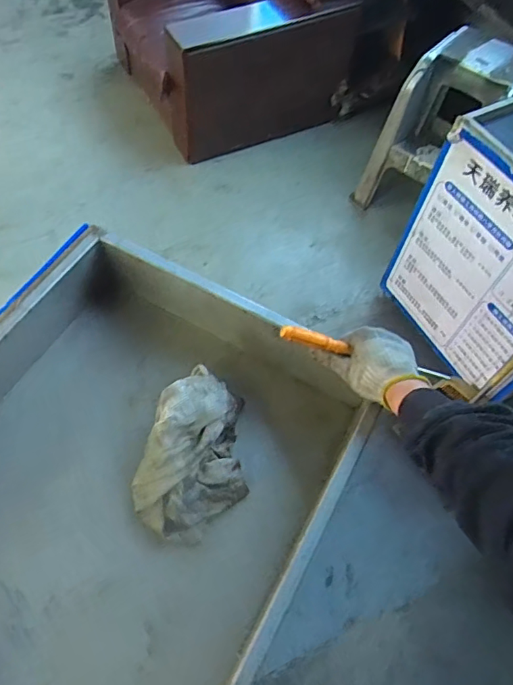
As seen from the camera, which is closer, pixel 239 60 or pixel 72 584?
pixel 72 584

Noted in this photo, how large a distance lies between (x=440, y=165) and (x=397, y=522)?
1.052m

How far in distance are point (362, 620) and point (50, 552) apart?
1.088 metres

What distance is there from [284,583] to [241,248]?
172.3cm

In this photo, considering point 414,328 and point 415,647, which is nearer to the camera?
point 415,647

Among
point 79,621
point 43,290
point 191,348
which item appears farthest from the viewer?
point 191,348

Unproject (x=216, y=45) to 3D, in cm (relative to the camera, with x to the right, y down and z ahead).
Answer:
(-15.8, -114.3, 197.2)

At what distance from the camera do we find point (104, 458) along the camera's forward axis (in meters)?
0.750

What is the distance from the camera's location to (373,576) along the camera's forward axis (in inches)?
58.77

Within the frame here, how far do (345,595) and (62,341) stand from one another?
112.5 cm

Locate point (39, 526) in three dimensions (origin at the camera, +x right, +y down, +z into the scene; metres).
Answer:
(-0.306, 0.259, 0.700)

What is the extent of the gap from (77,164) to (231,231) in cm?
81.6

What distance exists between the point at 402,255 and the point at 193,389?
1.278 meters

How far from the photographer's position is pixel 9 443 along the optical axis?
754 mm

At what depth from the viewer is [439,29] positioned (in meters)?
2.307

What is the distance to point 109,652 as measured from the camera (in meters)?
0.642

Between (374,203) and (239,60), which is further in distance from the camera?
(374,203)

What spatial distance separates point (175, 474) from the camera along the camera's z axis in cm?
71.7

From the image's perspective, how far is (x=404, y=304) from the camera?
1918mm

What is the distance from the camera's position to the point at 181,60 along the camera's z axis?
6.449 feet

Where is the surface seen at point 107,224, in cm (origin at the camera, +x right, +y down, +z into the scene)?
(-62.3, -49.1, 210.2)

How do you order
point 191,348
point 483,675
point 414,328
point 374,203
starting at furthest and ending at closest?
point 374,203 > point 414,328 > point 483,675 > point 191,348

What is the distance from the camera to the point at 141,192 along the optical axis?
2261 millimetres
